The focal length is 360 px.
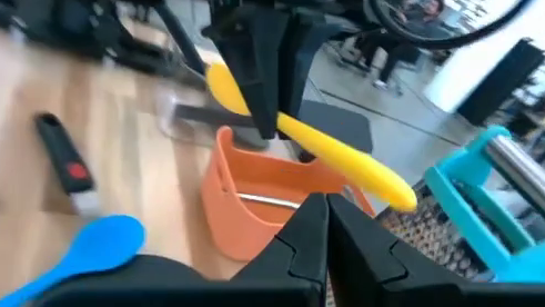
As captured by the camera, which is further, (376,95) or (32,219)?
(376,95)

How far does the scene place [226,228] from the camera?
363 mm

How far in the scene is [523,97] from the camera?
5.01m

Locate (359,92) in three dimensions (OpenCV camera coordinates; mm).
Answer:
(1034, -721, 4236)

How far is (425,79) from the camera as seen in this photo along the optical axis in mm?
5723

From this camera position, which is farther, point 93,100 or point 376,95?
point 376,95

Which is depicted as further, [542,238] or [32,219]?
[32,219]

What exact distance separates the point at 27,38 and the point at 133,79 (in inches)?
5.36

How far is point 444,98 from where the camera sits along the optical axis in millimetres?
5501

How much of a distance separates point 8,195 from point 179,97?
234 mm

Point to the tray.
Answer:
(259, 206)

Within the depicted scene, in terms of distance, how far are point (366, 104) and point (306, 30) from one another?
3996mm

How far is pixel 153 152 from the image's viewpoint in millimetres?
450

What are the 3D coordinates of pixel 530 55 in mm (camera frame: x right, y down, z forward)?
(3643, -1389, 4849)

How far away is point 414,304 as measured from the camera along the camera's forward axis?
0.149 feet

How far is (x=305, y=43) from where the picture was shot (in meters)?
0.22

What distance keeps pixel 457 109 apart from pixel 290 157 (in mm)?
5757

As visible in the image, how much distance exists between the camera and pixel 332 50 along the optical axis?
4.79 m
